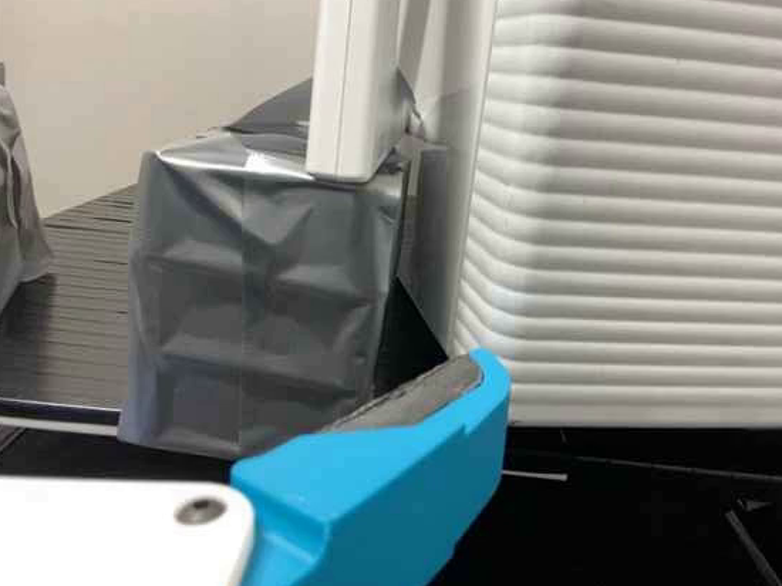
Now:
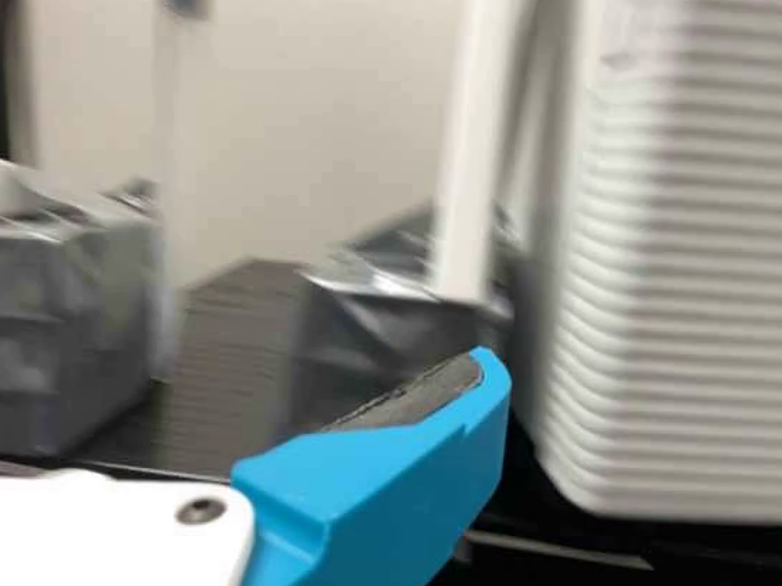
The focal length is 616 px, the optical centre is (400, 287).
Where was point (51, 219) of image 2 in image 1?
out of view
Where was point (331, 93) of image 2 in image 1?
out of view
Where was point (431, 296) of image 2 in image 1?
[312, 176]
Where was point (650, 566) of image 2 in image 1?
[565, 477]
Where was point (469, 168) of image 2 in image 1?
[352, 5]
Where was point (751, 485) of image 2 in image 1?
[674, 387]
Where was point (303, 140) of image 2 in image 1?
[212, 37]
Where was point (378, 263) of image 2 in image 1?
[251, 140]
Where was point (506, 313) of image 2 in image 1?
[403, 196]
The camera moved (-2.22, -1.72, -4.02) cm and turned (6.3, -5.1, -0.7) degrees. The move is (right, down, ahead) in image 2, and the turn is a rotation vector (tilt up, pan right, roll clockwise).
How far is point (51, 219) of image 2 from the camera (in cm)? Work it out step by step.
Same point in image 1: out of view, so can't triangulate
Depth ~ 32.1 cm
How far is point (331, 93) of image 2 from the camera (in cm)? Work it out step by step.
Same point in image 1: out of view, so can't triangulate
Depth ~ 79.6 cm
